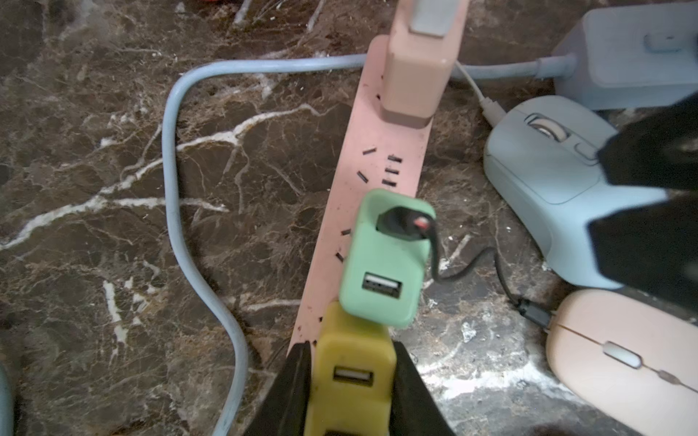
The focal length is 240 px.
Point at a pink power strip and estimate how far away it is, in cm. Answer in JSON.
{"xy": [381, 156], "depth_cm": 13.1}
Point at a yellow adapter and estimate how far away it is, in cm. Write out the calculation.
Position in the image: (350, 400)
Endpoints: (313, 367), (393, 377)
Apparent size = √((393 − 313)² + (377 − 367)²) = 81 px
Physical size ≈ 2.5 cm
Distance from the camera = focal length × physical size / apparent size = 240 × 2.5 / 81 = 7.4 cm
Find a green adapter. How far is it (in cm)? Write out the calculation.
Position in the image: (386, 261)
Endpoints: (349, 249), (424, 265)
Apparent size = √((424 − 349)² + (265 − 249)²) = 77 px
Physical size ≈ 2.4 cm
Distance from the camera = focal length × physical size / apparent size = 240 × 2.4 / 77 = 7.5 cm
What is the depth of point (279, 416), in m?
0.06
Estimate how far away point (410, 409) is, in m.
0.06
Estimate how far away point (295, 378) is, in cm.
7.3
